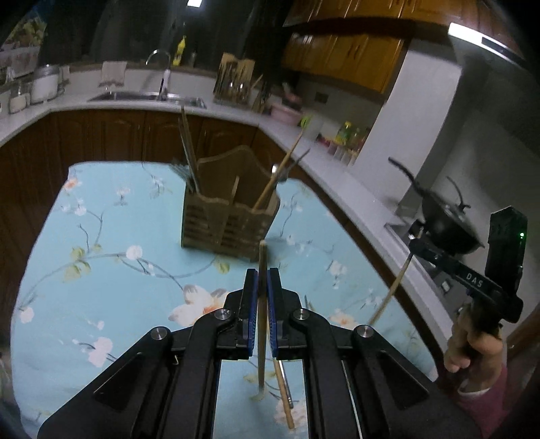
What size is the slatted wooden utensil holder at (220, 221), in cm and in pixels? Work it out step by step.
Actual size: about 19.2 cm
Edges: (221, 253), (243, 146)
Apparent size = sqrt((243 - 221)^2 + (253 - 146)^2) = 109 px
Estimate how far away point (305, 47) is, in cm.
117.8
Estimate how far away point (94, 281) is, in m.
0.236
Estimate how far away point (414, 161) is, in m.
0.667
